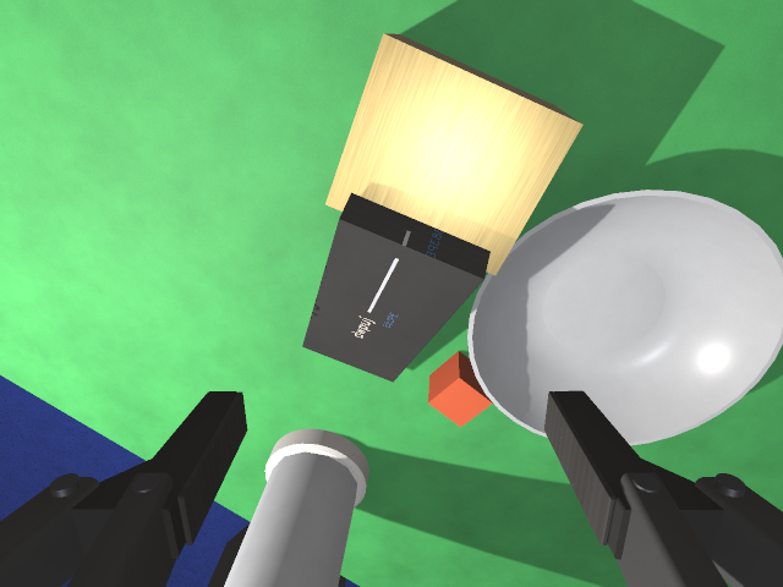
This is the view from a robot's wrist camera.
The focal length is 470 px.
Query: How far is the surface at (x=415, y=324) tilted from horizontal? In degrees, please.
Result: 29
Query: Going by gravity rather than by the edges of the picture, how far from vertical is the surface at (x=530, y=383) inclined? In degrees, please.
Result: 47
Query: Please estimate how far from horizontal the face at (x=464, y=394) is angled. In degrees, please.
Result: 0
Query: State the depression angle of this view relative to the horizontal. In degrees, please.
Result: 61
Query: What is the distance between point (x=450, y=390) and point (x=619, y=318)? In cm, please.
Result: 12.4
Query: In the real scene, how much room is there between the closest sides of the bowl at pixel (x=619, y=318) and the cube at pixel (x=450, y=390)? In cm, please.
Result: 0.8
